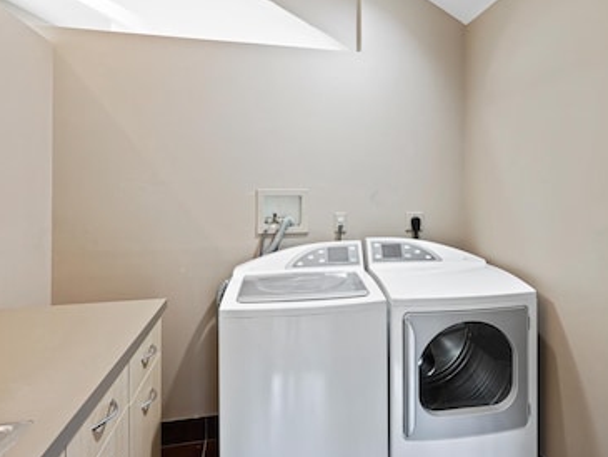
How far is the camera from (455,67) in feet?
7.81

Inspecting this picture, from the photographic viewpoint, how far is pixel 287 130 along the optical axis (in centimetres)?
231

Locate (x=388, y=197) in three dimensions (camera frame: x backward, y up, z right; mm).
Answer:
(-2410, 192, 519)

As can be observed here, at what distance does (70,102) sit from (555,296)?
246 cm

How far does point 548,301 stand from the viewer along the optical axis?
1732 millimetres

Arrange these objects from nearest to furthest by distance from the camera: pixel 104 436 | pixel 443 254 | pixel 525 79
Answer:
pixel 104 436
pixel 525 79
pixel 443 254

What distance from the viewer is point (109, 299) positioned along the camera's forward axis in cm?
234

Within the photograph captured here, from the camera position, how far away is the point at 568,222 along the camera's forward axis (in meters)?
1.58

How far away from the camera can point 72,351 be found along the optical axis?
1.30 m

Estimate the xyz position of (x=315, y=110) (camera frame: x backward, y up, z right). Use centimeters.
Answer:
(-232, 67, 8)

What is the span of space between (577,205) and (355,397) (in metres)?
1.16

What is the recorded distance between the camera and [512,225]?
198 cm

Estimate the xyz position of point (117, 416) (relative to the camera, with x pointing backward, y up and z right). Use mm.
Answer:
(-1259, -492, -481)

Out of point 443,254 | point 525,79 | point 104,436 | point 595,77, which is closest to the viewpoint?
point 104,436

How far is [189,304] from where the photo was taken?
7.79ft

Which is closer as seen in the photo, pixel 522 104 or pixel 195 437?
pixel 522 104

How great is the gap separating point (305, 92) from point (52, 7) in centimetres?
195

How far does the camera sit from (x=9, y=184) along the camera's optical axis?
1920mm

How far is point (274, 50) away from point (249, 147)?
552mm

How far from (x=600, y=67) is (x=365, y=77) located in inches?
49.5

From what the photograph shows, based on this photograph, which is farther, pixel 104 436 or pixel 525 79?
pixel 525 79

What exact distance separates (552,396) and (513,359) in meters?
0.27

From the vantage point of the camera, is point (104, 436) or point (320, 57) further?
point (320, 57)
